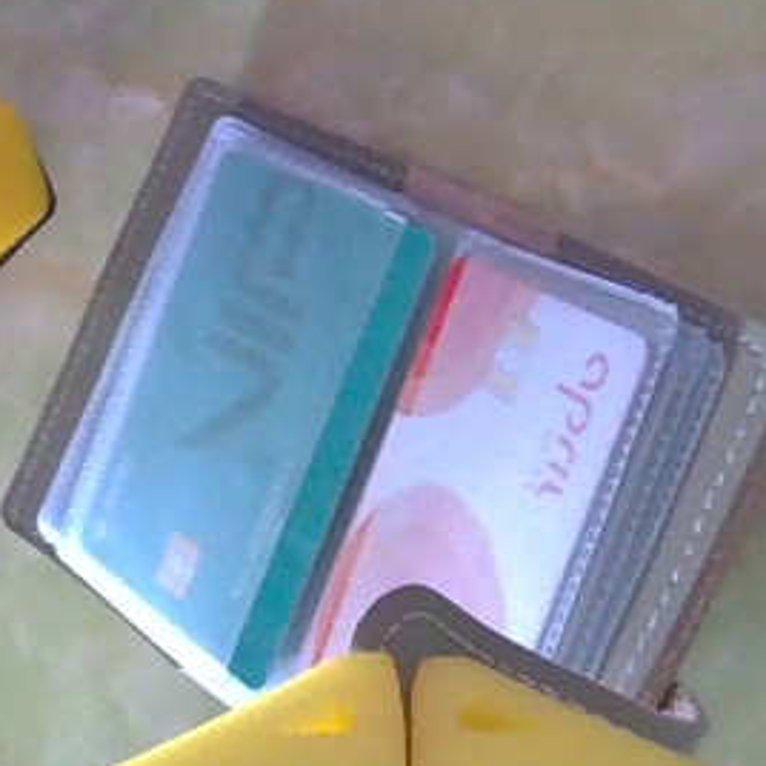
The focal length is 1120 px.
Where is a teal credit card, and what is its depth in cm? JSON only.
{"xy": [250, 393], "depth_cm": 20.1}
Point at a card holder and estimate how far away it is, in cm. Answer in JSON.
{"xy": [344, 387], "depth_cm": 18.9}
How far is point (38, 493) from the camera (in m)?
0.231
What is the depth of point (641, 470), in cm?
15.4
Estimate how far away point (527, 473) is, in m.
0.164
